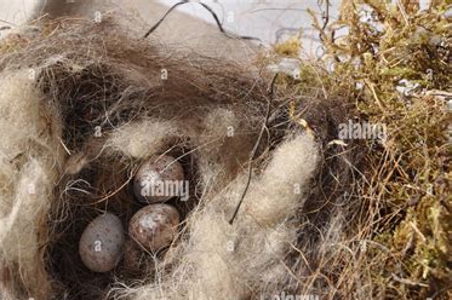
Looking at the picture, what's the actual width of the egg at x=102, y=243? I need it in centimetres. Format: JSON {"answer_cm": 1.2}
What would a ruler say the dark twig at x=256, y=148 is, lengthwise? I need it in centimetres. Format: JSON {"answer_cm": 4.3}
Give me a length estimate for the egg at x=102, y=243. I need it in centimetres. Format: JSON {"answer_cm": 1.7}
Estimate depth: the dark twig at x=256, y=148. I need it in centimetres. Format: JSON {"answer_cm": 27.6}
